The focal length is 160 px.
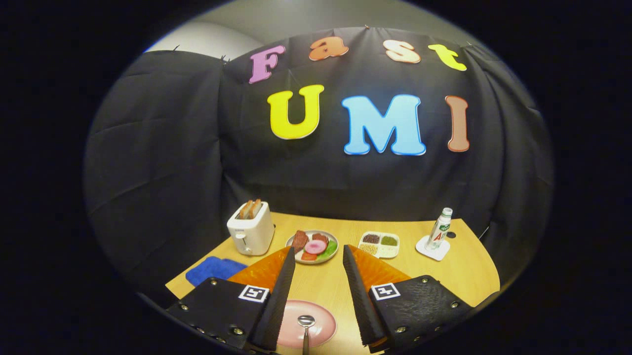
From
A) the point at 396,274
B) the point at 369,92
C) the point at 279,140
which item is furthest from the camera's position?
the point at 279,140

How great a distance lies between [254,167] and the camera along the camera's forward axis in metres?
0.677

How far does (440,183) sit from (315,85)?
633 mm

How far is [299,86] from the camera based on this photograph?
0.528m

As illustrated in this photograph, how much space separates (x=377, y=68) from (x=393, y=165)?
0.442m

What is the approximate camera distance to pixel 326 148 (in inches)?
22.24

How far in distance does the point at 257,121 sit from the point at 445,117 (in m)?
0.747

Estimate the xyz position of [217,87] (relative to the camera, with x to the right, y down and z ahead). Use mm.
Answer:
(-566, -611, 595)

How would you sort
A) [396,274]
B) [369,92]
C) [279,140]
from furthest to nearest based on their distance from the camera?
[279,140], [369,92], [396,274]

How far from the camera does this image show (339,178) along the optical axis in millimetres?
579

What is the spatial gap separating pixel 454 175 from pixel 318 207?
562mm

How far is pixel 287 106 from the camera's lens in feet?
1.852

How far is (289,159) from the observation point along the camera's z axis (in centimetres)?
61.8

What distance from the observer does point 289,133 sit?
59.0cm

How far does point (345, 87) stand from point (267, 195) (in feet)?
1.997

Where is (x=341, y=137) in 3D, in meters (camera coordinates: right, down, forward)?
(0.075, -0.185, 0.539)

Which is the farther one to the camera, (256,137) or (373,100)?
(256,137)

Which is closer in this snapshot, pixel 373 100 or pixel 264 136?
pixel 373 100

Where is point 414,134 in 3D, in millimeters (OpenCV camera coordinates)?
(318, -191, 457)

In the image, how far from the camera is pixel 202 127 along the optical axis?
59.4cm

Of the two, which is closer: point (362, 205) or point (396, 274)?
point (396, 274)

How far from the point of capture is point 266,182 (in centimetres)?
67.7

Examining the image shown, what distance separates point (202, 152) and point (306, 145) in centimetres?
51.8
